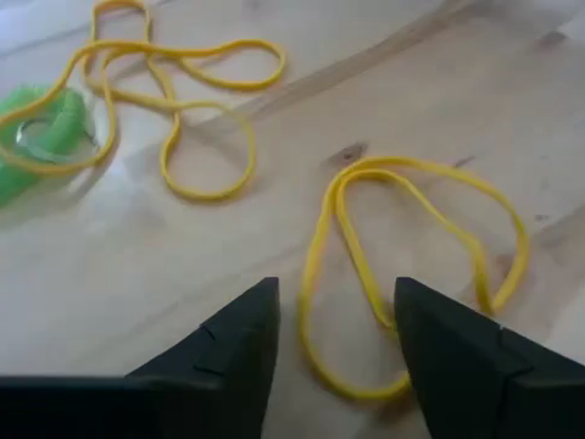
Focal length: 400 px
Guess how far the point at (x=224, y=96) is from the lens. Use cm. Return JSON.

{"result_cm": 16.2}

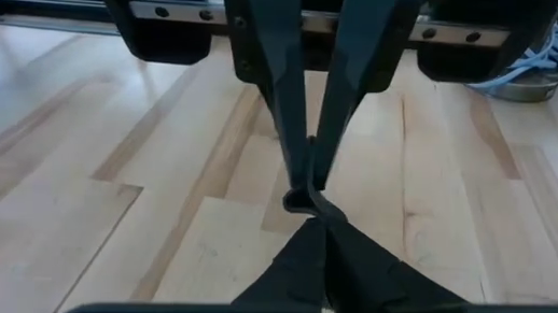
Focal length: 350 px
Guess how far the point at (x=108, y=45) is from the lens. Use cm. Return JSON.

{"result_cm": 42.8}

